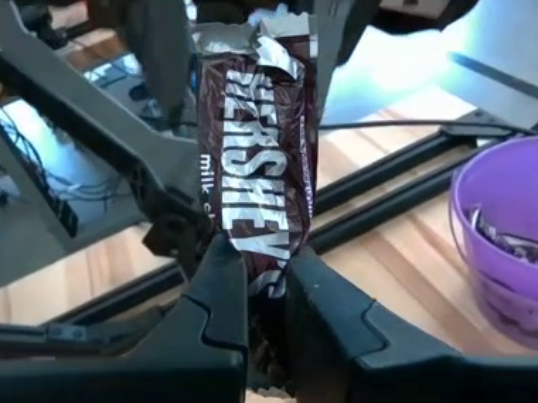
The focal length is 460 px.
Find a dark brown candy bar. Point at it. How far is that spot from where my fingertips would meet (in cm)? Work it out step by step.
Where the fingertips would meet: pixel (278, 269), depth ≈ 10.9 cm
Dark brown candy bar: pixel (256, 60), depth ≈ 9.9 cm
Ahead = object depth - fingertip depth = 9.9 - 10.9 = -1.0 cm
Right of the fingertips ≈ -0.6 cm
Down from the fingertips ≈ -4.6 cm
Total distance = √(ahead² + right² + down²) = √((-1.0)² + (-0.6)² + (-4.6)²) = 4.7 cm
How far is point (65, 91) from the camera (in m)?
0.39
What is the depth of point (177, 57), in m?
0.13
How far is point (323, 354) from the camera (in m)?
0.07
